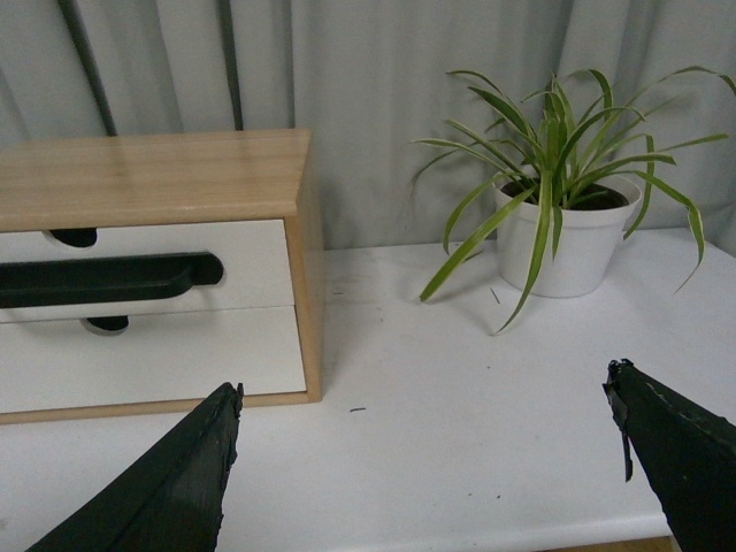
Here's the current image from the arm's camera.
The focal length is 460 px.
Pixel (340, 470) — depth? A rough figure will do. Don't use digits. Thirty-nine centimetres.
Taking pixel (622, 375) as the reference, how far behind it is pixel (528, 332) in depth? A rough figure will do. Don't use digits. Forty-five centimetres.
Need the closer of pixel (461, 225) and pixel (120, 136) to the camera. Pixel (120, 136).
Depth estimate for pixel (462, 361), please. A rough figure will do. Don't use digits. Fifty centimetres.
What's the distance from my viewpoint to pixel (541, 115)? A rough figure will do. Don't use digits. Sixty-three centimetres.
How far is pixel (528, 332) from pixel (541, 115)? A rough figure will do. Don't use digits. Thirty-one centimetres.
